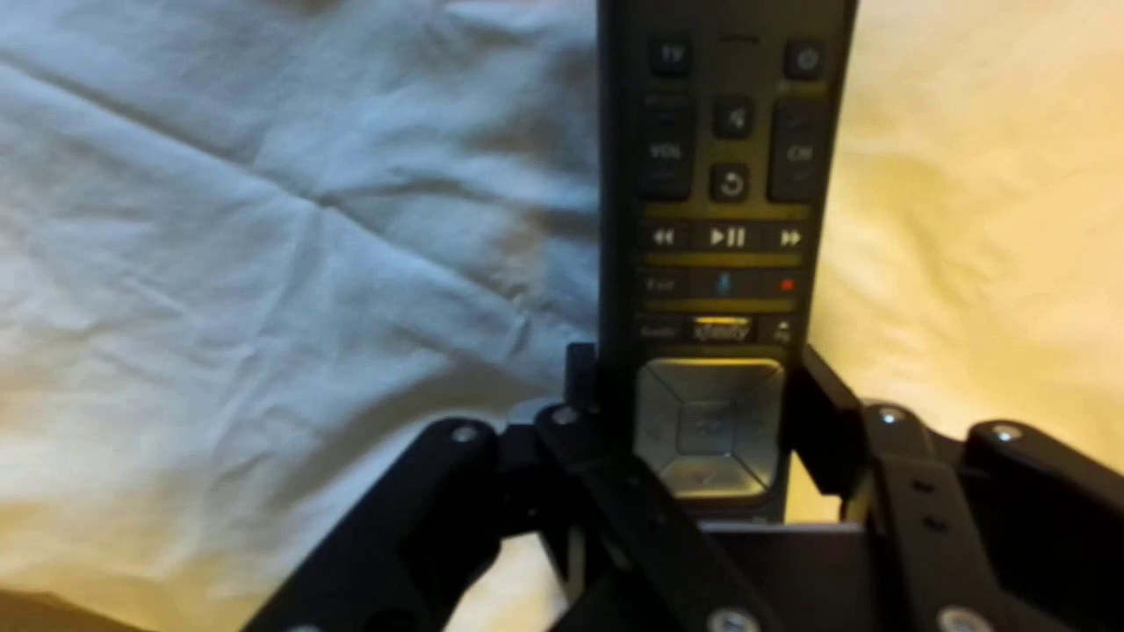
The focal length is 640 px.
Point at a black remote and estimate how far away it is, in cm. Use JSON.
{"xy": [724, 68], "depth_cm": 11.9}
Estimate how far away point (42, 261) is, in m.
0.171
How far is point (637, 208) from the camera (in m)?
0.128
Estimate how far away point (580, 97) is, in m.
0.171
